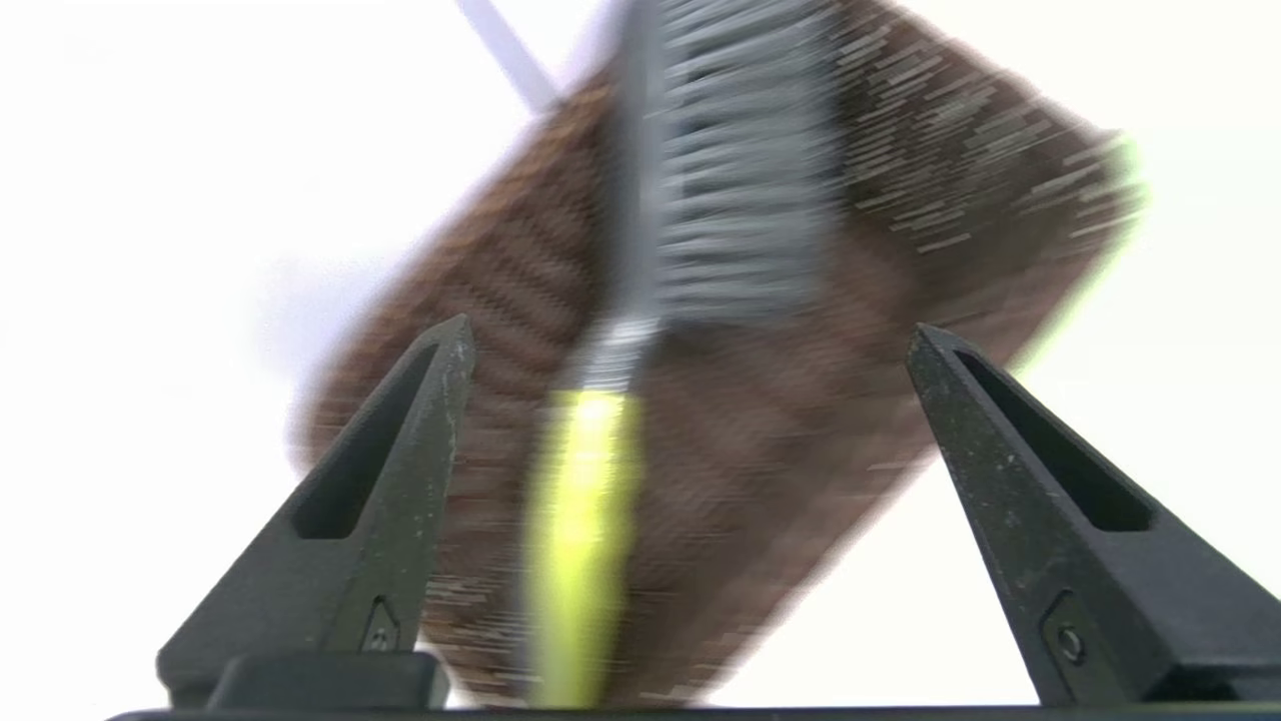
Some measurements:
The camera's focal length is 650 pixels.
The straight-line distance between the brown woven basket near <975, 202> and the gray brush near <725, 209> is 0.110 meters.
